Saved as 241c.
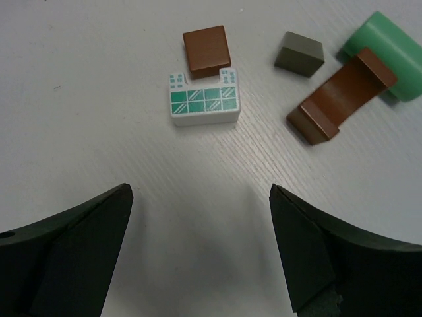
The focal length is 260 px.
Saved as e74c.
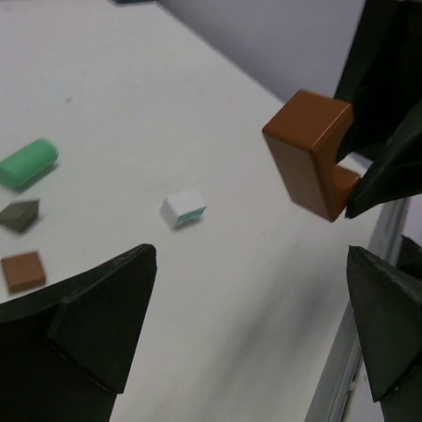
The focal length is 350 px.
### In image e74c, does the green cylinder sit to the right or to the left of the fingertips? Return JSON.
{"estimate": "left"}

